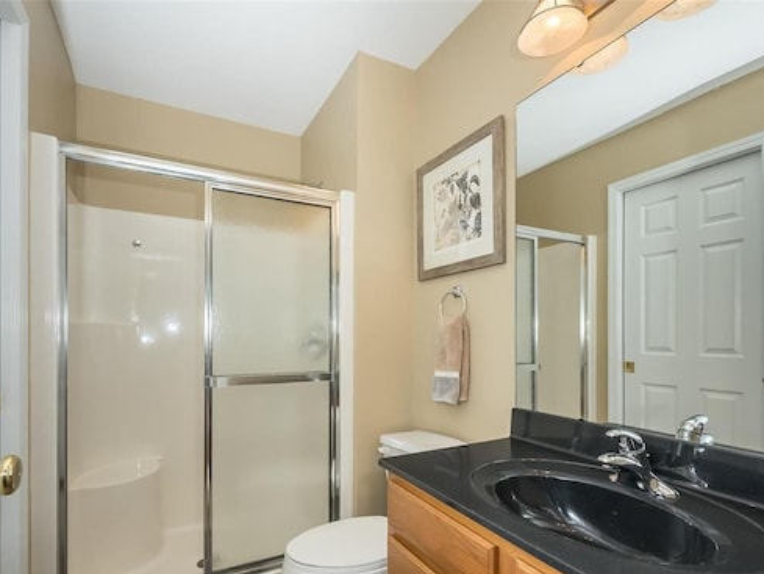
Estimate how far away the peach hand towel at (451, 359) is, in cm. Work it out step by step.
Endpoints: (455, 315), (449, 404)
Actual size ≈ 37.6 cm
Apparent size = √((455 - 449)² + (404 - 315)²) = 89 px
Focal length ≈ 400 px
Depth = focal length · actual size / apparent size = 400 · 37.6 / 89 = 169.0 cm
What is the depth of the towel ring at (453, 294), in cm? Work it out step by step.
Endpoints: (460, 286), (460, 313)
Actual size ≈ 11.7 cm
Apparent size = 313 - 286 = 27 px
Depth = focal length · actual size / apparent size = 400 · 11.7 / 27 = 173.3 cm
